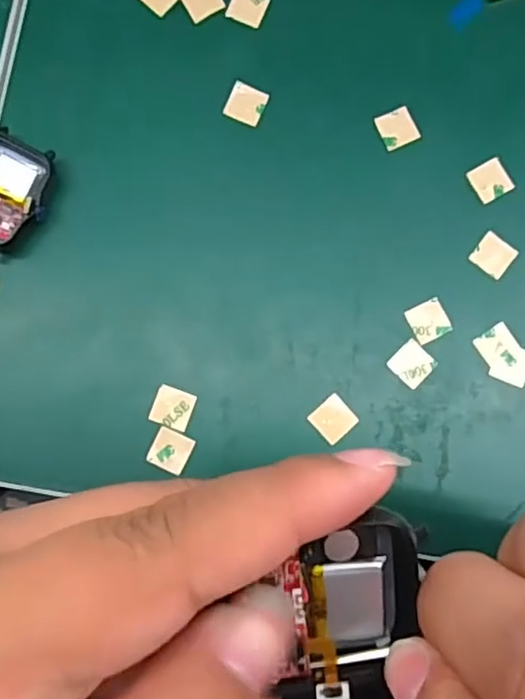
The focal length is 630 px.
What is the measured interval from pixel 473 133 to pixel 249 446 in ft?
0.535

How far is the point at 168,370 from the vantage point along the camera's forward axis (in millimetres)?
255

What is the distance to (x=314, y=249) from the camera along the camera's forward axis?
10.29 inches

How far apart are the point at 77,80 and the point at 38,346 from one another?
0.374 ft

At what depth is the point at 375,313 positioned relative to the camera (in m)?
0.258

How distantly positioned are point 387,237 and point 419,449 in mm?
89

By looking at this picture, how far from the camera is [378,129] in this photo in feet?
0.880

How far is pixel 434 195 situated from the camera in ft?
0.871

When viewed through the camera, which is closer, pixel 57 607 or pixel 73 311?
pixel 57 607

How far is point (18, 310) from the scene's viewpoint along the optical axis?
258mm

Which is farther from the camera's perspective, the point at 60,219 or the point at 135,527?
the point at 60,219

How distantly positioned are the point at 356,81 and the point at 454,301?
0.104 m

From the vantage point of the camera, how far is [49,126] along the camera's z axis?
265mm

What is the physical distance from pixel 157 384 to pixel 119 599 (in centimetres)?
16.2

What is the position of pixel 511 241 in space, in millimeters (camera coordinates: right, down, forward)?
(104, -45, 262)

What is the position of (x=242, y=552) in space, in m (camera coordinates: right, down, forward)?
(-0.003, 0.034, 0.103)

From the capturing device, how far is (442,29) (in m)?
0.275

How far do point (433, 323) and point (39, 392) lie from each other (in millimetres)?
162

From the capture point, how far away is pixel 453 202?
10.44 inches

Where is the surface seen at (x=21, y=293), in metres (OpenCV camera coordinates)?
(-0.098, -0.023, 0.259)

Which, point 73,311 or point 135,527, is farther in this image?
point 73,311
